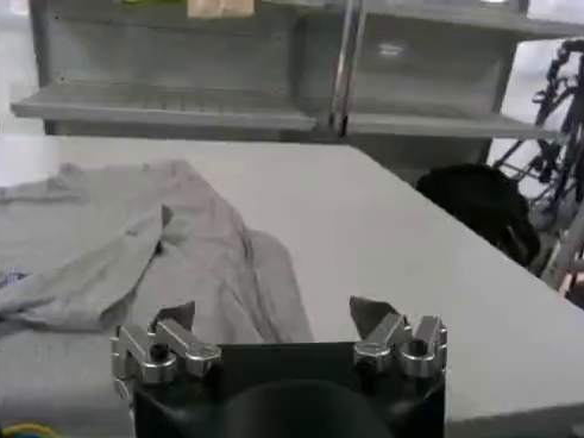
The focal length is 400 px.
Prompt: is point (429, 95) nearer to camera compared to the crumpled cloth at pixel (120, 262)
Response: Nope.

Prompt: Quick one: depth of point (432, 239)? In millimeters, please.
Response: 453 mm or so.

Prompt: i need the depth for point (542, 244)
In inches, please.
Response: Looks like 61.4 in.

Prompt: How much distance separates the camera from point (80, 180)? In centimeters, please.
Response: About 48.0 cm from the camera.

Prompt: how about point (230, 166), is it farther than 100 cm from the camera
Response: Nope.

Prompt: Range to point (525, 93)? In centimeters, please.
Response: Maybe 190.9 cm.

